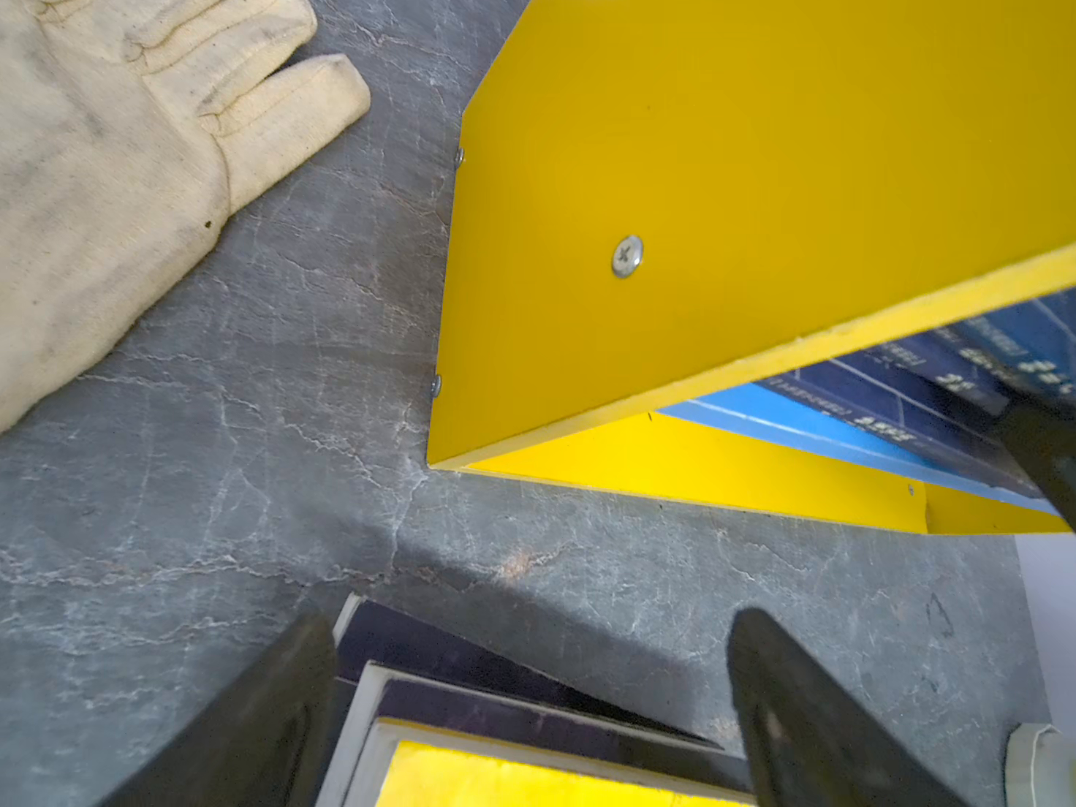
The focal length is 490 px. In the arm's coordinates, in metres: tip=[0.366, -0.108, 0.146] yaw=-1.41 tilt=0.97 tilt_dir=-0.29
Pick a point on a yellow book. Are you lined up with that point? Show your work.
Yellow book: at (533, 776)
Where the gripper would land if it went straight down: (353, 610)
Offset right in the image ≈ 0.044 m
Offset up in the image ≈ -0.042 m
Image right, in the arm's axes = (cos(yaw), sin(yaw)) = (cos(-1.41), sin(-1.41)) = (0.160, -0.987)
Image up, in the arm's axes = (-sin(yaw), cos(yaw)) = (0.987, 0.160)
Move = offset right × image right + offset up × image up = 0.044 × (0.160, -0.987) + (-0.042) × (0.987, 0.160) = (-0.034, -0.050) m
New position = tip + move = (0.366, -0.108) + (-0.034, -0.050) = (0.332, -0.158) m
Length of the move = √((-0.034)² + (-0.050)²) = 0.060 m
Lined up (within 0.02 m)? 0.060 ≥ 0.02, so no
